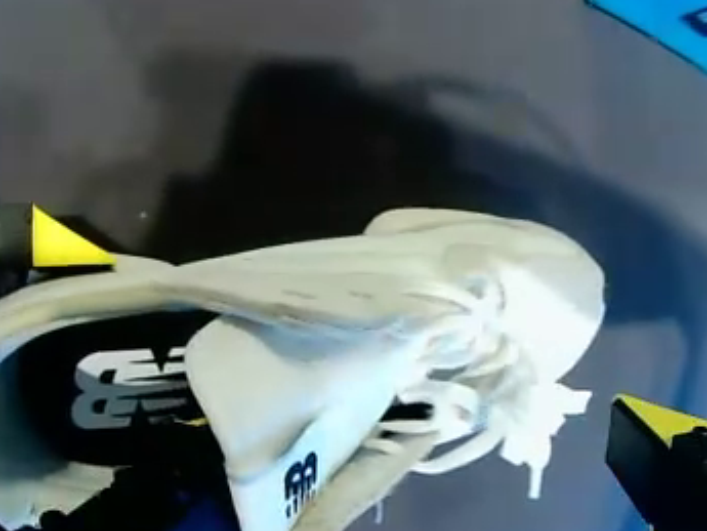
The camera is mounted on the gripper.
what is distance of pixel (121, 226) to the camera
[mm] Just the number.
Answer: 172
the depth at pixel (136, 218), in mm? Just the number.
Answer: 174
distance pixel (160, 87) and pixel (521, 214)
[mm] Just the number.
Answer: 208
How far apart, point to point, are pixel (121, 226) and pixel (333, 206), in mm? Just the number.
Answer: 100
How far does the camera sit from pixel (333, 206), in mm? Just the number.
Answer: 203
